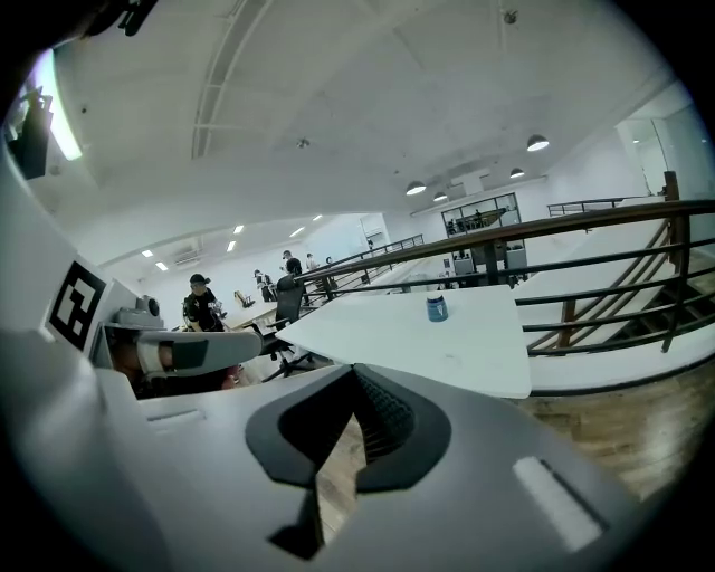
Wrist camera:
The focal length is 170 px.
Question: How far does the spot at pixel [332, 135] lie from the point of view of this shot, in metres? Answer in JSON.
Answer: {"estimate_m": 2.4}

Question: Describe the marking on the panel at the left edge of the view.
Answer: It has a black square marker with a blocky white pattern inside.

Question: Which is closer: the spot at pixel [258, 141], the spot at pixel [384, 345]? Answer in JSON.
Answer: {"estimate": "spot at pixel [384, 345]"}

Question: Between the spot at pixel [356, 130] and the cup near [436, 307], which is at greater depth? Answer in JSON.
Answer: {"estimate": "spot at pixel [356, 130]"}

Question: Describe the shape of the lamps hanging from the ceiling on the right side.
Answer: The hanging lamps are dome-shaped.

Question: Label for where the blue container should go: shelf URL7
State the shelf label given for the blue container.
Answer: The blue container should go to shelf URL7.

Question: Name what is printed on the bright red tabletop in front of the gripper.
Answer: The tabletop in front of the gripper is white, not red, and no print is visible on it.

